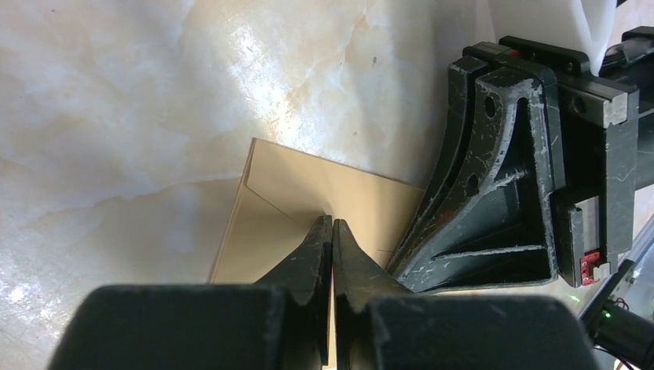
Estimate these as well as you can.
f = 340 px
Operator: Going by depth from the camera, is the spot at pixel (269,327) the nearer one relative to the spot at pixel (492,138)? Yes or no?
Robot: Yes
Operator: Going by depth from the camera, is the spot at pixel (56,269) the nearer one relative to the spot at pixel (570,212)? Yes or no?
Robot: Yes
Operator: Going by depth from the camera, is the spot at pixel (288,110) the nearer one relative to the spot at pixel (392,191)? Yes or no?
Robot: Yes
Operator: Camera-to-spot at pixel (279,30) range, in m?
Robot: 0.115 m
Operator: From the spot at pixel (392,191), how far is the spot at pixel (279,30), in m?
Robot: 0.093 m
Operator: What is the direct line distance between the spot at pixel (56,269) and the spot at pixel (288,110), in m?
Robot: 0.089 m
